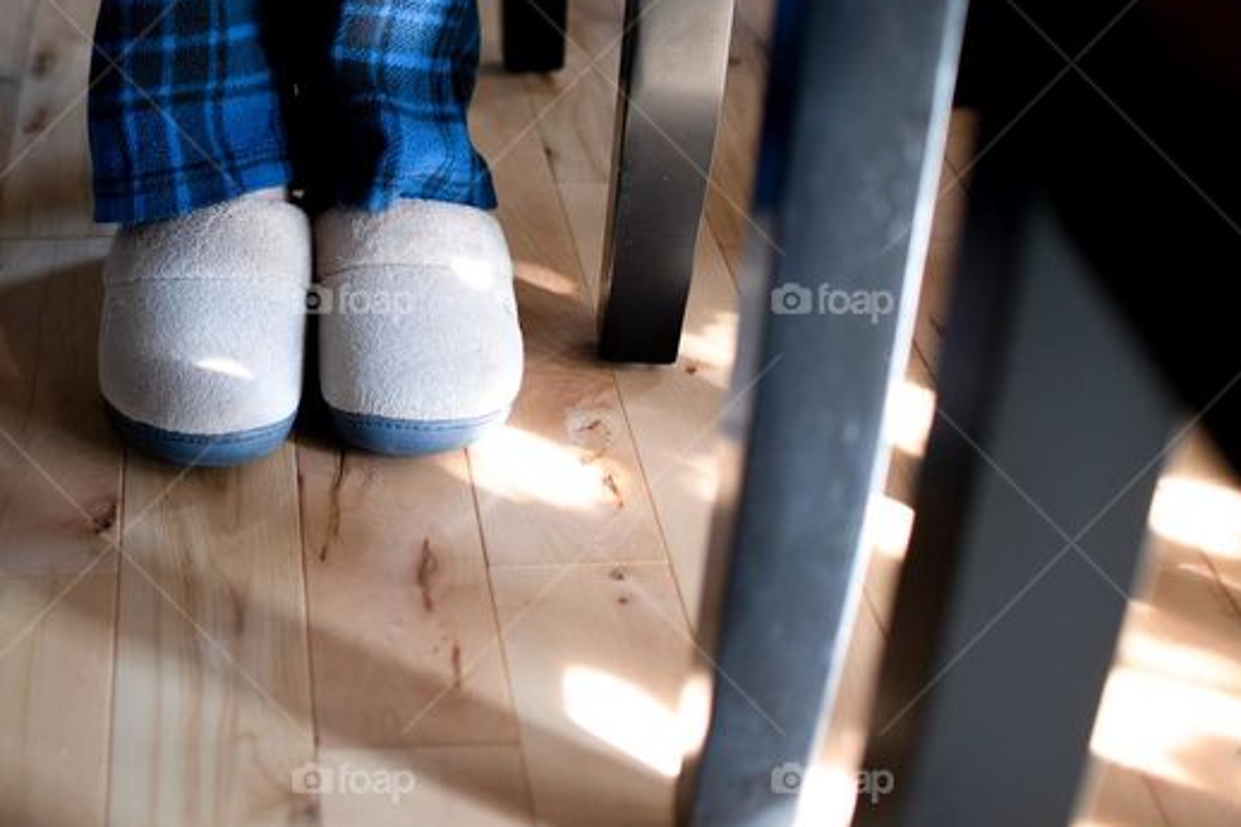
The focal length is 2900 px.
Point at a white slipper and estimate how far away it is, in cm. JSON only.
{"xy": [207, 331], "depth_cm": 144.6}
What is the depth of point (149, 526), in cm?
144.5
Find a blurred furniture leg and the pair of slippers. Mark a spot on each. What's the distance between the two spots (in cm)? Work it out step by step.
Blurred furniture leg: at (676, 1), depth ≈ 141.5 cm
Pair of slippers: at (262, 305), depth ≈ 145.9 cm
Gap in the image plane ≈ 25.2 cm
Depth gap = 145.9 - 141.5 = 4.4 cm
Total distance = √(gap in the image plane² + depth gap²) = √(25.2² + 4.4²) = 25.6 cm
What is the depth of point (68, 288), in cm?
163.9
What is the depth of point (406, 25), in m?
1.48
